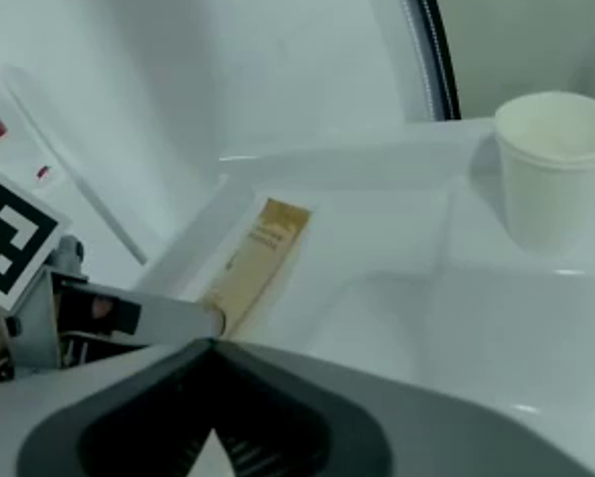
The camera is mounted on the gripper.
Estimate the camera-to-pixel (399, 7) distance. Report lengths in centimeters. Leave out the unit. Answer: 26.5
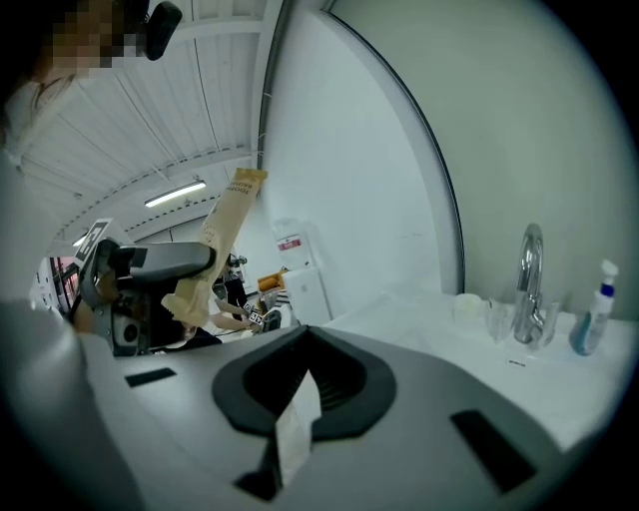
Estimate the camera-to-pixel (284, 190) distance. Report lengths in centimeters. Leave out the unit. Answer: 168.7
